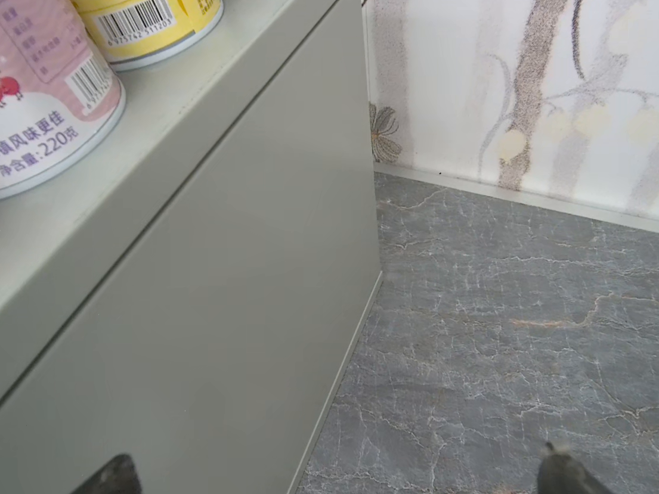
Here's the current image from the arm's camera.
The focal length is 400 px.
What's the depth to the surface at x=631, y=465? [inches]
14.1 inches

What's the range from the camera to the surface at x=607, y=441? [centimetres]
37.3 centimetres

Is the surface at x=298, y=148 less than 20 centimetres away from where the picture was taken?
nope

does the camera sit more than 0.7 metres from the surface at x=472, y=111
nope

